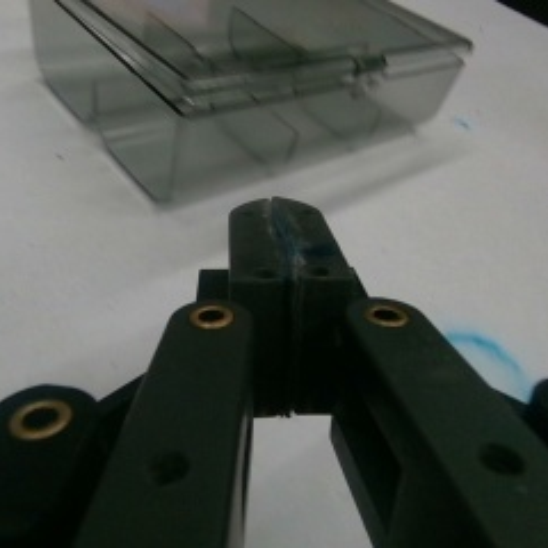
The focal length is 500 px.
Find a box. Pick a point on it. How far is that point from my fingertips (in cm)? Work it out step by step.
Where the fingertips would meet: pixel (266, 252), depth ~ 10.8 cm
Box: pixel (222, 87), depth ~ 17.2 cm
Ahead = object depth - fingertip depth = 17.2 - 10.8 = 6.4 cm
Right of the fingertips ~ -1.2 cm
Down from the fingertips ~ -6.0 cm
Total distance = sqrt(ahead**2 + right**2 + down**2) = sqrt(6.4**2 + (-1.2)**2 + (-6.0)**2) = 8.9 cm
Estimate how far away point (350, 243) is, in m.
0.210
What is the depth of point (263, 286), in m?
0.086
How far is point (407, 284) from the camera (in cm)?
19.9
